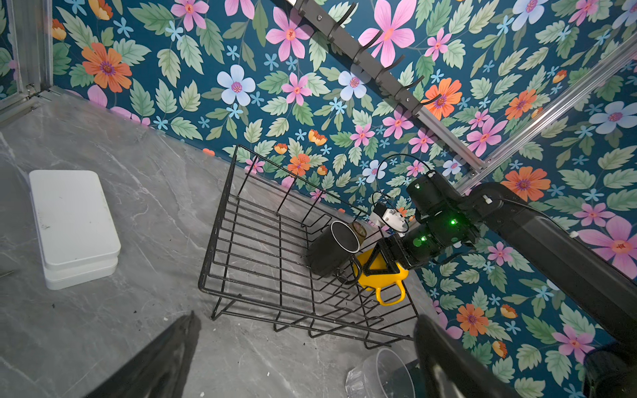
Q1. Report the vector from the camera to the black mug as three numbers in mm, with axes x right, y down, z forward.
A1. (57, 91, 469)

